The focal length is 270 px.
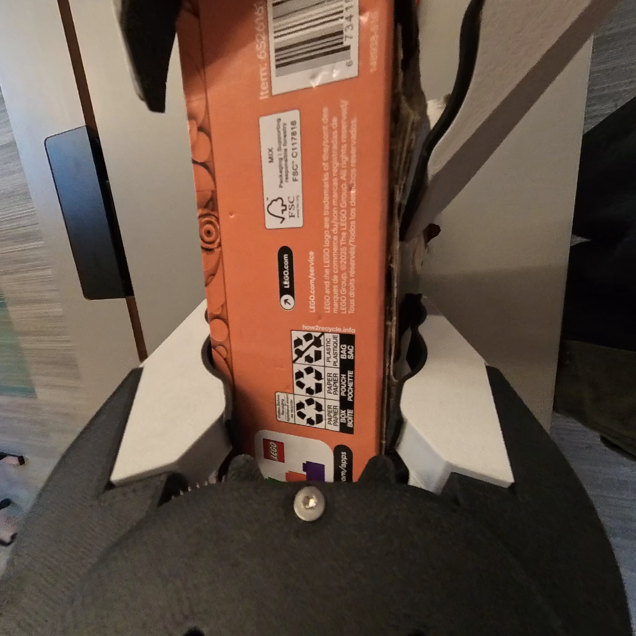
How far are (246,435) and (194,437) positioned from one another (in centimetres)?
3.3

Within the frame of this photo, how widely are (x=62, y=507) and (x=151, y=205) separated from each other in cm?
44.0

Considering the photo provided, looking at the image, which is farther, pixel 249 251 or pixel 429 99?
pixel 429 99

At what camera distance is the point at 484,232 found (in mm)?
285

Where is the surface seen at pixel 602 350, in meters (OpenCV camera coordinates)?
(0.245, 0.028, 0.230)

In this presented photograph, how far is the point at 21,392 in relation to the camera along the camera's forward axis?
75.72 inches

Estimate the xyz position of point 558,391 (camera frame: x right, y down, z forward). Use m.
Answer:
(0.271, 0.082, 0.301)

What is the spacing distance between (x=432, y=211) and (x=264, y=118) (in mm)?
52

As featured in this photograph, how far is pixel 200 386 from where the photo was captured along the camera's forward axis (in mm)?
79

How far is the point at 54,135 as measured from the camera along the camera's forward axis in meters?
0.413

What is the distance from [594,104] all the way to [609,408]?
104.7cm

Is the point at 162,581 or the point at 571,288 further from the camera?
the point at 571,288

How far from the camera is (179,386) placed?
80mm

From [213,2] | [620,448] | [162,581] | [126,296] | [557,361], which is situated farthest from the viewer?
[126,296]

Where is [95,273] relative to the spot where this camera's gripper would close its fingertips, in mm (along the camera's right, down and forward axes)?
(-375, -61, 298)

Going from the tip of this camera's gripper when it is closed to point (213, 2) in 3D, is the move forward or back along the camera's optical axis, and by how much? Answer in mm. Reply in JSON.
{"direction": "back", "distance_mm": 86}

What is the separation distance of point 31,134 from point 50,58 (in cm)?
11.6

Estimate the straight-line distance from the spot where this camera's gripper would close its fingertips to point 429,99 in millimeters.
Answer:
268

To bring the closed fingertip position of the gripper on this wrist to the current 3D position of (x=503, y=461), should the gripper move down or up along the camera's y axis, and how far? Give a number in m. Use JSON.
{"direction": "down", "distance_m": 0.047}

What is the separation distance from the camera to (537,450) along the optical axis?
0.205 feet

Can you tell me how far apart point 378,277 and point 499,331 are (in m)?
0.300

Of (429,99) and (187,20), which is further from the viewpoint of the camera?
(429,99)

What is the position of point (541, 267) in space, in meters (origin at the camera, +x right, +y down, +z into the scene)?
(0.233, -0.053, 0.278)

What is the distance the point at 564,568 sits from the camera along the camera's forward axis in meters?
0.045

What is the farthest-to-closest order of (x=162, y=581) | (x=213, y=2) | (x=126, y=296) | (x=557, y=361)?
(x=126, y=296), (x=557, y=361), (x=213, y=2), (x=162, y=581)

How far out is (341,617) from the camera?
0.038 m

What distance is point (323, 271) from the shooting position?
0.074 m
